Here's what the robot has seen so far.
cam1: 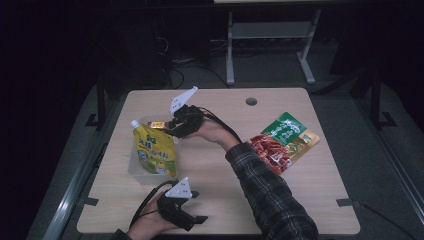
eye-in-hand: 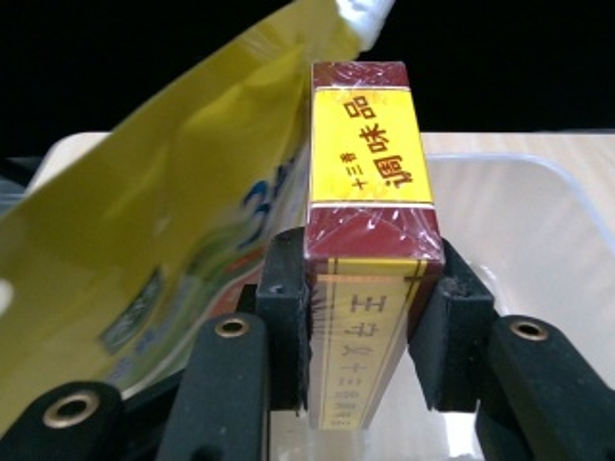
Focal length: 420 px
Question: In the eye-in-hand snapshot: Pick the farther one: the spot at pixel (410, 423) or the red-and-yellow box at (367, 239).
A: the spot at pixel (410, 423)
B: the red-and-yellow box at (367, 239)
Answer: A: the spot at pixel (410, 423)

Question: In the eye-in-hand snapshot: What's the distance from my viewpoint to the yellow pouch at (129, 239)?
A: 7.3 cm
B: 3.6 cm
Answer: A: 7.3 cm

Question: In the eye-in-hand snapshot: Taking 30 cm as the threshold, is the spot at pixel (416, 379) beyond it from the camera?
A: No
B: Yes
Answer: A: No

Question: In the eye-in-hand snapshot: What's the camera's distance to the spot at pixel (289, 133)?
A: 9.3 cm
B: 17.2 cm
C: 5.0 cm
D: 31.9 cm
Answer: A: 9.3 cm

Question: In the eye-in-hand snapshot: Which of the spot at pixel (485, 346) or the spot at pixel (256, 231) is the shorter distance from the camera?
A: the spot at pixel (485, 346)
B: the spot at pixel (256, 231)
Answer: A: the spot at pixel (485, 346)

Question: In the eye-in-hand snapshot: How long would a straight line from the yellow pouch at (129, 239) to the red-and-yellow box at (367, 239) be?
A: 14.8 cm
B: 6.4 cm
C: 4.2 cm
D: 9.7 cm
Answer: C: 4.2 cm

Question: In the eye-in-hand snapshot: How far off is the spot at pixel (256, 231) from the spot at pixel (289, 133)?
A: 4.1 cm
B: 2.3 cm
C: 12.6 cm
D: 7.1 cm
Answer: A: 4.1 cm

